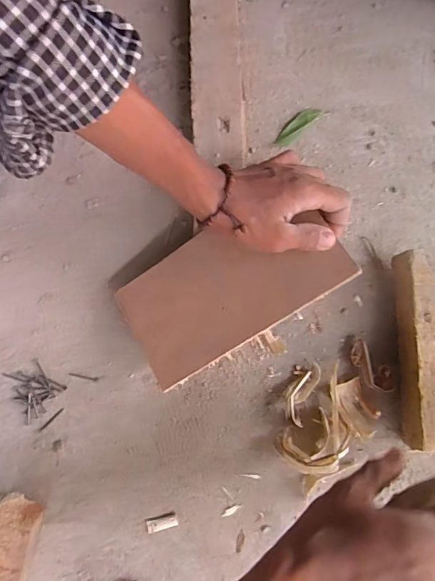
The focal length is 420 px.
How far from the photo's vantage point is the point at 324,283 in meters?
0.365

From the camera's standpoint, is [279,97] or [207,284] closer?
[207,284]

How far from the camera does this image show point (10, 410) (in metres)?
0.420

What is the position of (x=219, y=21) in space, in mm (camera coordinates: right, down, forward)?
(3, -298, 462)

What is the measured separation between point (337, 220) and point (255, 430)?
222 millimetres

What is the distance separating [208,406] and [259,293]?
0.439 feet

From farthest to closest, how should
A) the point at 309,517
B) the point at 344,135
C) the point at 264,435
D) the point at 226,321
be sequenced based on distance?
1. the point at 344,135
2. the point at 264,435
3. the point at 226,321
4. the point at 309,517

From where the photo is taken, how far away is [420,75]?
0.497m

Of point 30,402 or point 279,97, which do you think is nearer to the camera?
point 30,402

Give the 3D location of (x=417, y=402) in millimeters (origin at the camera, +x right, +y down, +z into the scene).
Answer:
(190, 107, 394)

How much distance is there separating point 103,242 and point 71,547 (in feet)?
0.994

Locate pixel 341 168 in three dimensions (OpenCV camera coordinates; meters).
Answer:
(0.142, -0.139, 0.476)

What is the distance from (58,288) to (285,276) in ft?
0.787

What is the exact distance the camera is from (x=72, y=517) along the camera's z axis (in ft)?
1.321

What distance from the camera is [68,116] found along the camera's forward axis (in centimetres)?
27.3

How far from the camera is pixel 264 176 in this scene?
0.352m

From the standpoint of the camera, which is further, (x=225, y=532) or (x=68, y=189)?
(x=68, y=189)

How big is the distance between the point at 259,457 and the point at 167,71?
0.443 m

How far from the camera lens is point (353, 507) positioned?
28.8 cm

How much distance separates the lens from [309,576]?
0.264m

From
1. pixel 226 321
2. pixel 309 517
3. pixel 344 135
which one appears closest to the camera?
pixel 309 517

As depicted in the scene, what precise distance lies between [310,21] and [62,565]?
65.3cm

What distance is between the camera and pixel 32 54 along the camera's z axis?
0.774 ft
